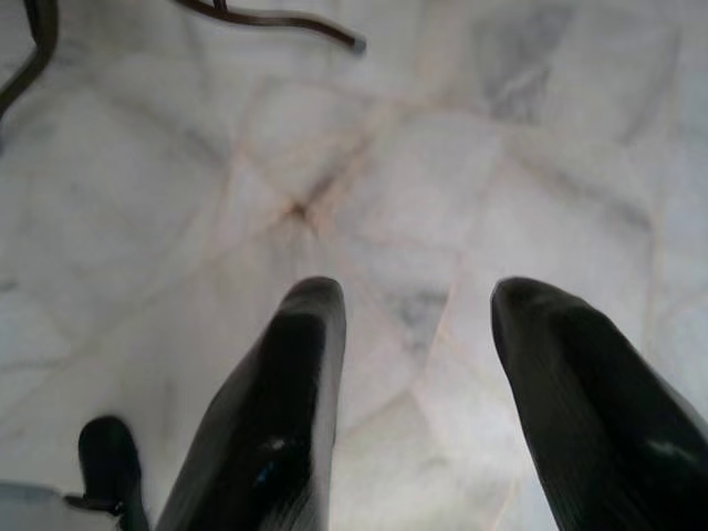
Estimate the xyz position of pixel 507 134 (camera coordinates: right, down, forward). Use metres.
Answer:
(0.264, -0.216, 0.756)

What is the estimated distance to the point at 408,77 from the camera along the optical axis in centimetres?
78.5

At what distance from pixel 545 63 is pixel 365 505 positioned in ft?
2.58

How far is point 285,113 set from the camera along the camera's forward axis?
2.538 feet

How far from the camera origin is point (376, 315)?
2.202 ft

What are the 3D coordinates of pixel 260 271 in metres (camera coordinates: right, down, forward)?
(-0.143, 0.017, 0.686)

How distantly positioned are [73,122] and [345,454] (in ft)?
2.54

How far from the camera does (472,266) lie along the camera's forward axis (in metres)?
0.69

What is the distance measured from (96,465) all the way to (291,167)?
514 millimetres

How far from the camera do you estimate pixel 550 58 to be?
30.99 inches

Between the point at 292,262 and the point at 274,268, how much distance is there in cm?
2.9

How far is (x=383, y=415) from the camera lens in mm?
641

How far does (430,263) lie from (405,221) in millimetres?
78

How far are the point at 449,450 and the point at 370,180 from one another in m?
0.43

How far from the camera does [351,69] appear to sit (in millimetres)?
792

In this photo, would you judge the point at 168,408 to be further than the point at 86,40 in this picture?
No

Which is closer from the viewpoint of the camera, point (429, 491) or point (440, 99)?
point (429, 491)

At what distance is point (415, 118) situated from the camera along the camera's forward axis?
2.502 feet

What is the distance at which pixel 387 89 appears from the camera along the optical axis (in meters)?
0.78

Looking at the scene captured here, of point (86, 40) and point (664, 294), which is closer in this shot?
point (664, 294)

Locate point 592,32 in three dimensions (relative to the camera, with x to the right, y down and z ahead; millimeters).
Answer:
(433, -412, 795)
